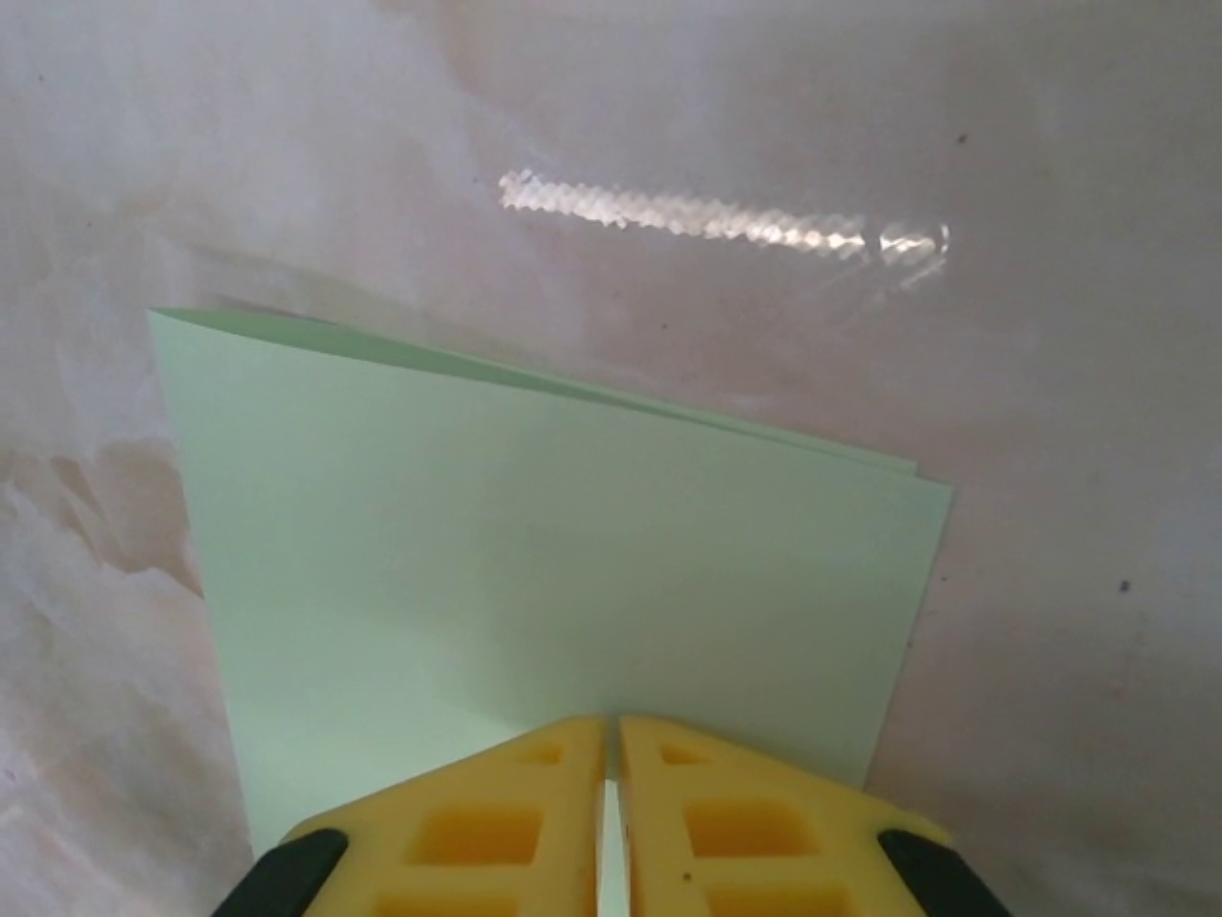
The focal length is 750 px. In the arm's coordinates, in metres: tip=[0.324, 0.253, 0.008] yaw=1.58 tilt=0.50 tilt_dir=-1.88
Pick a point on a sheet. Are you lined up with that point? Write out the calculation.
Sheet: pixel (554, 554)
Going straight down, the gripper lands at: (616, 750)
Gap right in the image ≈ -0.008 m
Gap up in the image ≈ 0.026 m
Image right, in the arm's axes = (cos(yaw), sin(yaw)) = (cos(1.58), sin(1.58)) = (-0.009, 1.000)
Image up, in the arm's axes = (-sin(yaw), cos(yaw)) = (-1.000, -0.009)
Move = gap right × image right + gap up × image up = -0.008 × (-0.009, 1.000) + 0.026 × (-1.000, -0.009) = (-0.026, -0.008) m
Goal = tip + move = (0.324, 0.253) + (-0.026, -0.008) = (0.298, 0.245) m
Length of the move = √((-0.026)² + (-0.008)²) = 0.027 m
Lined up (within 0.02 m)? 0.027 ≥ 0.02, so no
